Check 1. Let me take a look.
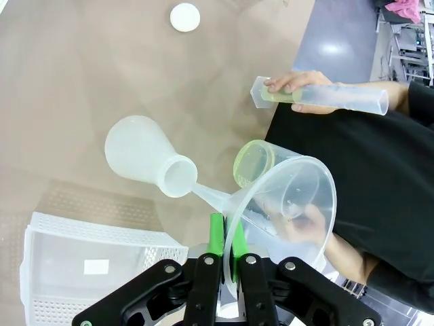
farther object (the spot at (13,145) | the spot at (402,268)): spot at (402,268)
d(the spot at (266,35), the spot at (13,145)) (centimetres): 53.8
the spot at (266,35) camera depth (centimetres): 49.4
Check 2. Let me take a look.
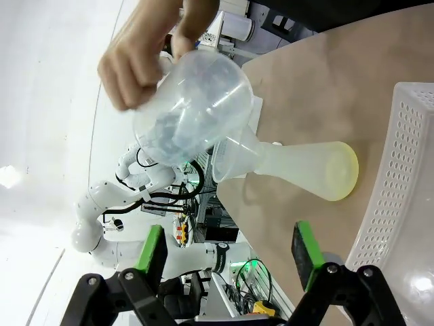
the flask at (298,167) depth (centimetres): 34.3
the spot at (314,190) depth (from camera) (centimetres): 37.5
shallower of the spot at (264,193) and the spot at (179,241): spot at (264,193)
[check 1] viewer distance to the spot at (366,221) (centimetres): 43.6
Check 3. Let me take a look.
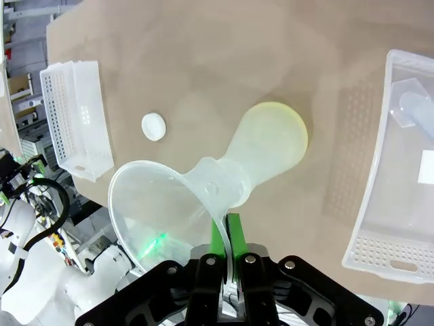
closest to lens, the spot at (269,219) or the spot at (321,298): spot at (321,298)
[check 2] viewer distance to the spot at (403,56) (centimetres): 27.3
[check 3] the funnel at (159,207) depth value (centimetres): 18.3
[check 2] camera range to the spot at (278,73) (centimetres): 67.6
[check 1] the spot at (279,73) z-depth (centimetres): 55.1
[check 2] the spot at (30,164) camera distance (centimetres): 341.9
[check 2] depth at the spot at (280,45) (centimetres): 233.7
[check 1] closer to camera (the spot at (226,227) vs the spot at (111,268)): spot at (226,227)
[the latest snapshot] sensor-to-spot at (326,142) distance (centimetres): 32.8
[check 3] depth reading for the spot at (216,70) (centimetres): 36.3
